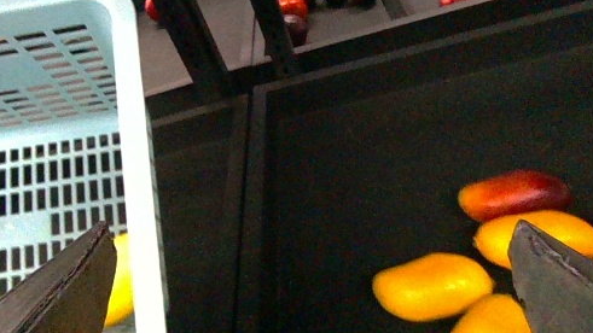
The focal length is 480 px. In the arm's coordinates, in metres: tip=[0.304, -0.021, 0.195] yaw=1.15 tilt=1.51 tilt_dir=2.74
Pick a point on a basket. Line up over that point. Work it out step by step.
Basket: pixel (134, 194)
Where the gripper would land: below the image
Offset right in the image ≈ -0.129 m
Offset up in the image ≈ 0.160 m
Image right, in the arm's axes = (cos(yaw), sin(yaw)) = (cos(1.15), sin(1.15)) = (0.408, 0.913)
Image up, in the arm's axes = (-sin(yaw), cos(yaw)) = (-0.913, 0.408)
Move = offset right × image right + offset up × image up = -0.129 × (0.408, 0.913) + 0.160 × (-0.913, 0.408) = (-0.199, -0.052) m
Goal = tip + move = (0.304, -0.021) + (-0.199, -0.052) = (0.105, -0.073) m
Length of the move = √((-0.199)² + (-0.052)²) = 0.206 m
Already lined up (within 0.02 m)? 0.206 ≥ 0.02, so no
